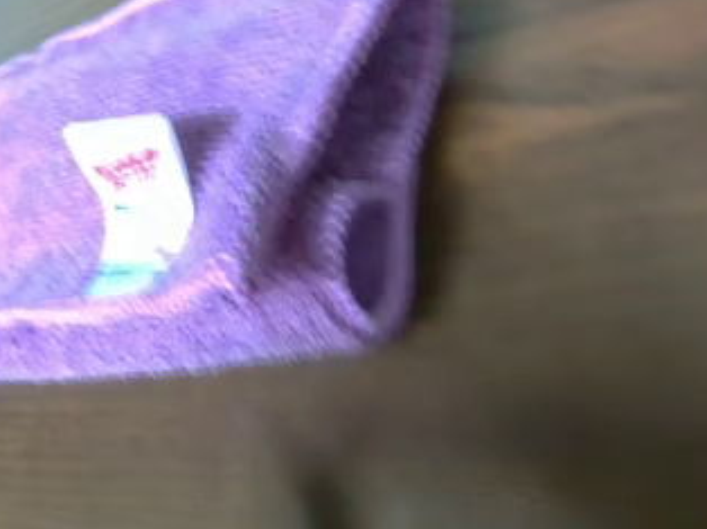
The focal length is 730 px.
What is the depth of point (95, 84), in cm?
18.3
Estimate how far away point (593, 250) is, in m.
0.118
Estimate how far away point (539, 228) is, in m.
0.125
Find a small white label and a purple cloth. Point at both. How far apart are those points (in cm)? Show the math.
Small white label: at (122, 147), depth ≈ 14.0 cm
Purple cloth: at (278, 48), depth ≈ 14.3 cm
Gap across the image ≈ 3.6 cm
Depth gap = 14.3 - 14.0 = 0.3 cm
Distance = √(gap across the image² + depth gap²) = √(3.6² + 0.3²) = 3.6 cm
